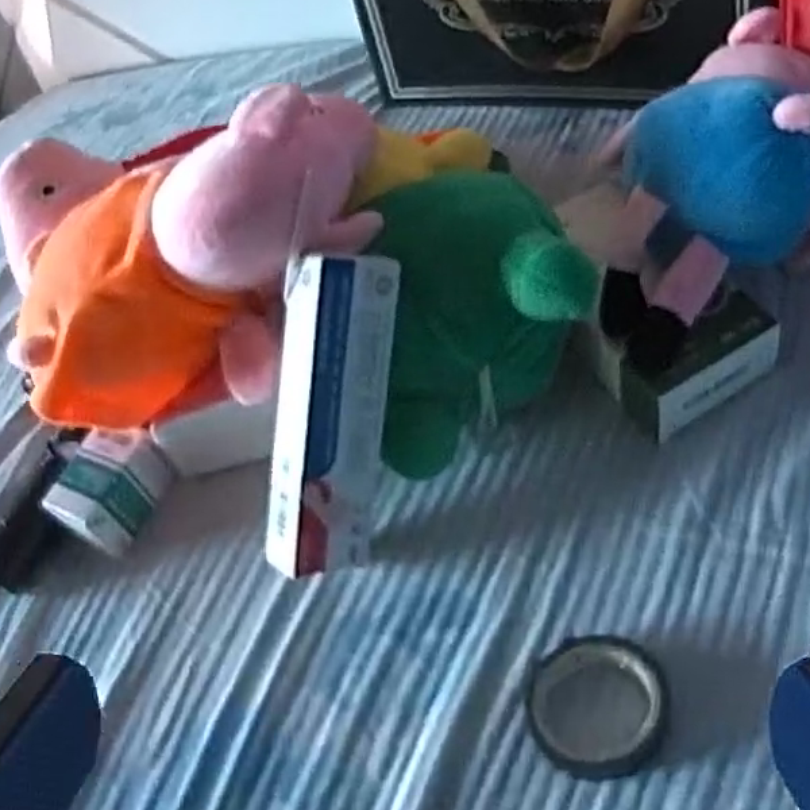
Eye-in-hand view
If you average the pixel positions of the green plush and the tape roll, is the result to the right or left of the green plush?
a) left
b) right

b

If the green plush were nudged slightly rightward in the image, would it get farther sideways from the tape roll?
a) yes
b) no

b

